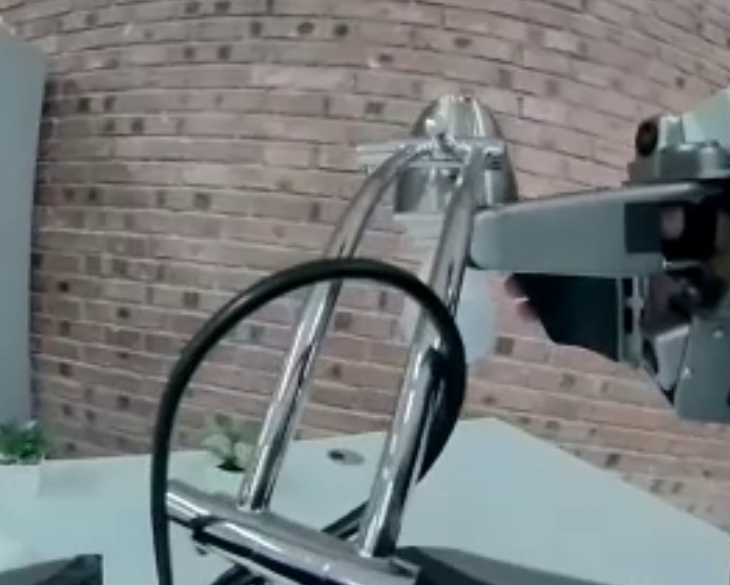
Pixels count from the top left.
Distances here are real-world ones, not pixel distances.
- What's the spatial distance between the point at (544, 355) and the point at (480, 257)?
- 92.9 centimeters
- How far do you reckon the point at (500, 536) is from the point at (385, 112)?
- 84.0 centimeters
- Give the 3D distance separating the point at (592, 408) and the point at (1, 547).
- 117.7 centimeters
